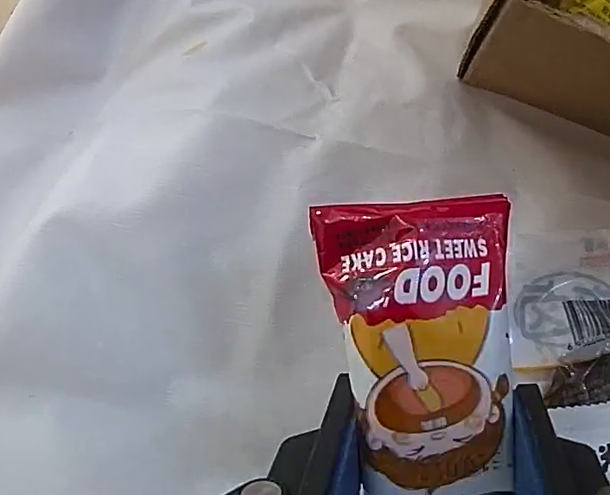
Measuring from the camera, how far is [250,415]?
0.158 meters

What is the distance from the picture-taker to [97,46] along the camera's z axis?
0.211 metres

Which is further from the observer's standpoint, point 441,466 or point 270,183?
point 270,183

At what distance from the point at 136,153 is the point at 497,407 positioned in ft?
0.462

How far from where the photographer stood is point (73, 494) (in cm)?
14.9

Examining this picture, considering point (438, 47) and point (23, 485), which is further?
point (438, 47)

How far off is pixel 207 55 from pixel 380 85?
0.222 feet

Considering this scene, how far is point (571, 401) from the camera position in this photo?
14.7 centimetres

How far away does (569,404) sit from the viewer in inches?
5.78

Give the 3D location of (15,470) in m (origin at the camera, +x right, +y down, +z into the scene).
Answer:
(-0.103, 0.072, 0.151)

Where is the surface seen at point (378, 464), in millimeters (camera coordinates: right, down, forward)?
(13, 44, 101)

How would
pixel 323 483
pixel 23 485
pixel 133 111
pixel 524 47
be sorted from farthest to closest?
pixel 133 111 > pixel 23 485 > pixel 524 47 > pixel 323 483

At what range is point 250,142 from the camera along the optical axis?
0.176 meters

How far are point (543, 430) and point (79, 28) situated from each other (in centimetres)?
23.0

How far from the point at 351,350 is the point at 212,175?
0.090 meters

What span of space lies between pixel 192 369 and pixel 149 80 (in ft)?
0.363

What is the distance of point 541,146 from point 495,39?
0.202 ft

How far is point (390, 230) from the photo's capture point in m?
0.109

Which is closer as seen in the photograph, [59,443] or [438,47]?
[59,443]

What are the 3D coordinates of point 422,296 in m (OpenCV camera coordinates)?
(0.023, 0.010, 0.104)

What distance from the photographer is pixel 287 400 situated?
158mm

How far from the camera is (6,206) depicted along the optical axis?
0.630 ft

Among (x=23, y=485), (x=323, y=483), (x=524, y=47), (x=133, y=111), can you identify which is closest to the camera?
(x=323, y=483)
